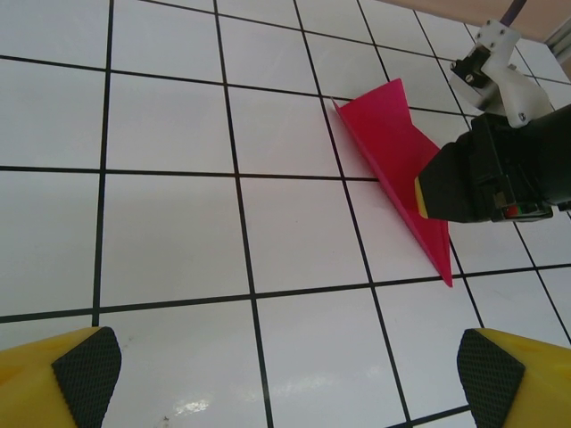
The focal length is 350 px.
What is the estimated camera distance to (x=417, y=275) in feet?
1.000

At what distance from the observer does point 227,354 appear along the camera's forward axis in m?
0.227

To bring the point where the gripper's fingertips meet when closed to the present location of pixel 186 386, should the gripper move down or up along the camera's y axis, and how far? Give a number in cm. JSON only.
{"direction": "down", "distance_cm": 6.9}

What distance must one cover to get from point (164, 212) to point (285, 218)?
93 mm

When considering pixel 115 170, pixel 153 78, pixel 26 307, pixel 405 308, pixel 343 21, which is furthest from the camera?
pixel 343 21

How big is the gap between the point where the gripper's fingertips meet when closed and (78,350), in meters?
0.050

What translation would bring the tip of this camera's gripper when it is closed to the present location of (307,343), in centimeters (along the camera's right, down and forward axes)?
(1.5, 5.5, 15.3)

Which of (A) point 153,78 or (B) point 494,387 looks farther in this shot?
(A) point 153,78

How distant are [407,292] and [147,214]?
0.214 meters

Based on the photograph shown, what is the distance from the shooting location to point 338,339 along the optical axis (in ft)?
0.839

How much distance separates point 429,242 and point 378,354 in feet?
0.368

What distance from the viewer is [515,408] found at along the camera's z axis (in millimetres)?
73

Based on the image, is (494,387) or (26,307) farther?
(26,307)

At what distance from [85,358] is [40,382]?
1.4cm

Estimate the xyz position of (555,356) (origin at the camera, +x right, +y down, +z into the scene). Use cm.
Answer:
(5.7, 2.9, 7.3)

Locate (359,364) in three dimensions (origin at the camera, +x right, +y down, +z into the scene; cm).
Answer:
(5.5, 10.7, 25.3)

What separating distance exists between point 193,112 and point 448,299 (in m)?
0.273

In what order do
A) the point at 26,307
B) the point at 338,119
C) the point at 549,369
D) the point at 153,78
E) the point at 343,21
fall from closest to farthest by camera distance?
the point at 549,369, the point at 26,307, the point at 153,78, the point at 338,119, the point at 343,21

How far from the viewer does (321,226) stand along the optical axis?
0.294 meters

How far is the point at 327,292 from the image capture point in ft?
0.886

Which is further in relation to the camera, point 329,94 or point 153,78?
point 329,94

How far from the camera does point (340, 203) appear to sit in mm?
312

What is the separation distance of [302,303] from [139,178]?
0.151 metres

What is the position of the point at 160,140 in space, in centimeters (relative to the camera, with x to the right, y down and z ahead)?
(-9.9, -6.0, 28.1)

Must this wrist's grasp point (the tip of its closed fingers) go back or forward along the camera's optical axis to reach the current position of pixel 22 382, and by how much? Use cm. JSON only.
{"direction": "back", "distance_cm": 3.0}

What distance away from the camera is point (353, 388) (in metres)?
0.244

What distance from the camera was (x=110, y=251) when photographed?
23.2 centimetres
